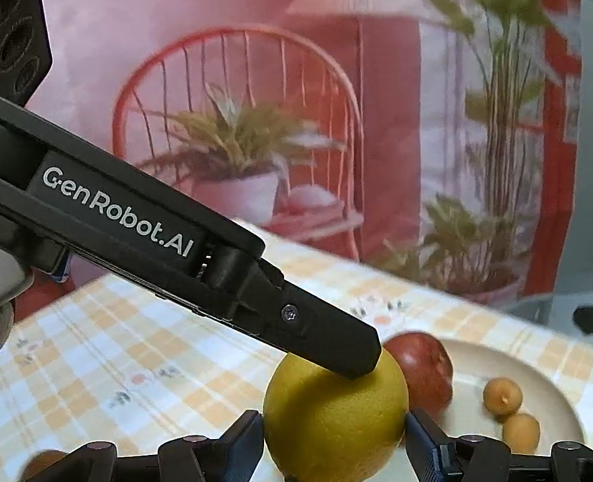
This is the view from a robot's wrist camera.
The distance between the lens and the red apple at (423, 369) is 255mm.
The distance between the lens and the beige plate at (561, 404) is 243mm.
The distance between the lens and the surface at (307, 392) is 130mm.
The distance between the lens and the surface at (516, 251) is 870mm.
The distance between the lens and the surface at (569, 139) is 795mm.
The distance between the lens and the surface at (396, 163) is 767mm.
